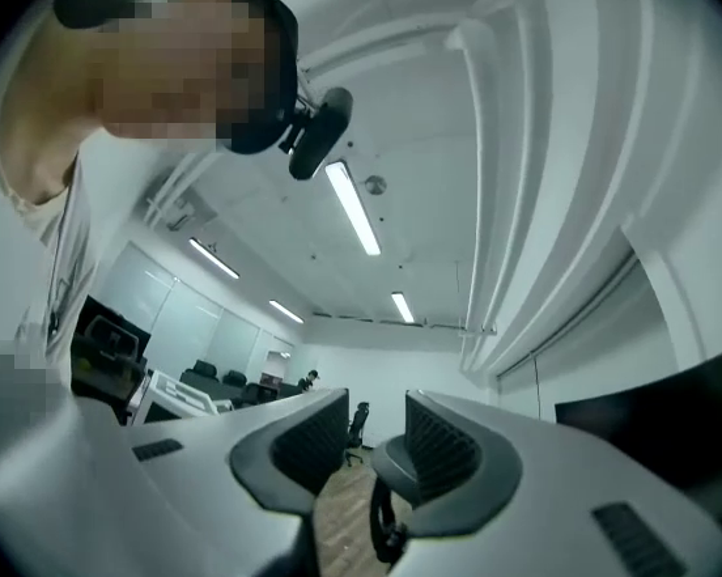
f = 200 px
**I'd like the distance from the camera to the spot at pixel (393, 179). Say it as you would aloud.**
One hundred ninety-six centimetres.

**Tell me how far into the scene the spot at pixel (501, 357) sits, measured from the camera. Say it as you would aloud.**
Two hundred twenty-four centimetres.

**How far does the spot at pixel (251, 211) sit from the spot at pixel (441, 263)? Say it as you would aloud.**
Three hundred ten centimetres.

